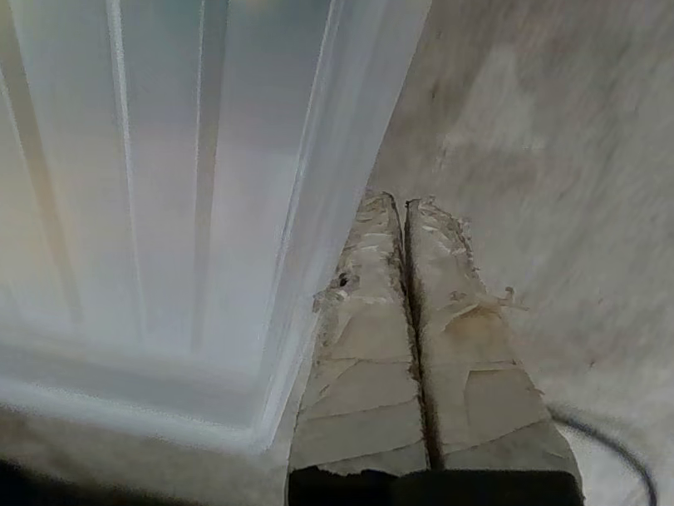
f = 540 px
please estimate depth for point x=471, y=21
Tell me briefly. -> Point x=471, y=21 sits 14 cm from the camera.
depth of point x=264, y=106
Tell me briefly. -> From the viewpoint of this photo, point x=264, y=106 is 15 cm away.
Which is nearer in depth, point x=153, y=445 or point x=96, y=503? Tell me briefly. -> Between point x=153, y=445 and point x=96, y=503, the one more in the foreground is point x=153, y=445.
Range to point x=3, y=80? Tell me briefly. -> The distance from the camera to point x=3, y=80 is 16 cm.
